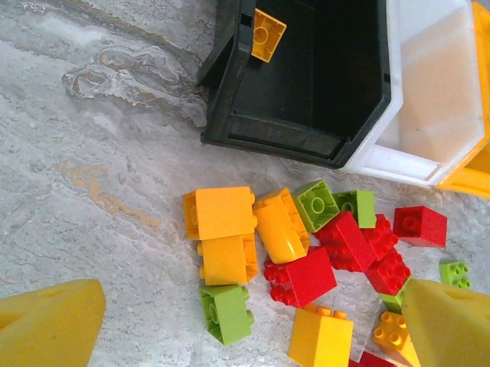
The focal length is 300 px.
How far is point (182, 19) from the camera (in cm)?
23.5
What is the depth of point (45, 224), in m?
0.17
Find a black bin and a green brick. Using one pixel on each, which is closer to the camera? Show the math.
Black bin: pixel (307, 106), depth ≈ 27.6 cm
Green brick: pixel (228, 319), depth ≈ 18.6 cm
Compare the depths: 18.6 < 27.6
Closer to the camera: green brick
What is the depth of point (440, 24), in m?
0.31
